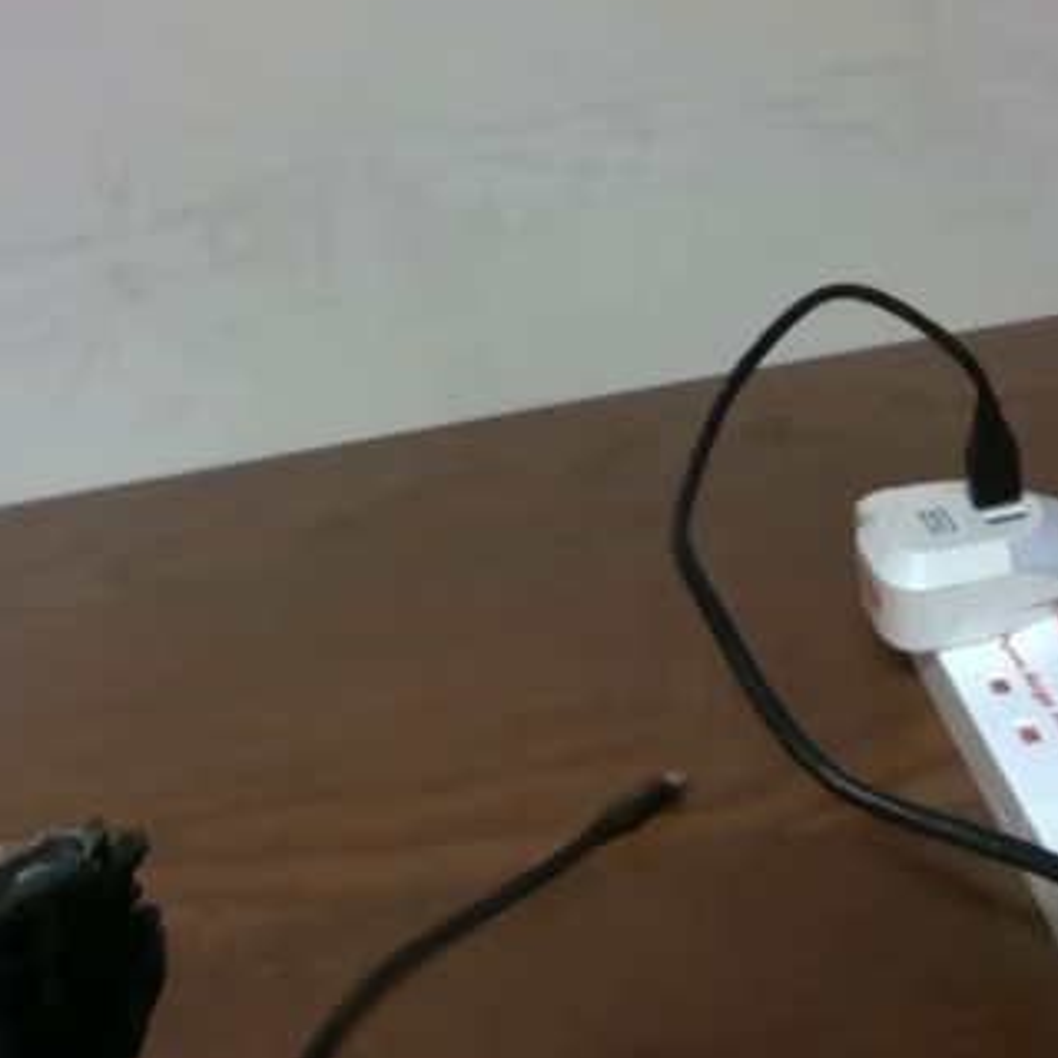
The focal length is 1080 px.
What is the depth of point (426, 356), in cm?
59.4
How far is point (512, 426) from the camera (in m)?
0.604
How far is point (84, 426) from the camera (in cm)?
59.5
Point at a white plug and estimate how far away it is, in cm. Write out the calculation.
Position in the image: (966, 572)
Opposite edges: (962, 486), (982, 637)
Span in pixels = sqrt((982 - 962)^2 + (637 - 486)^2) = 152 px
True span: about 5.1 cm
Depth = focal length * true span / span in pixels = 1080 * 5.1 / 152 = 36.2 cm
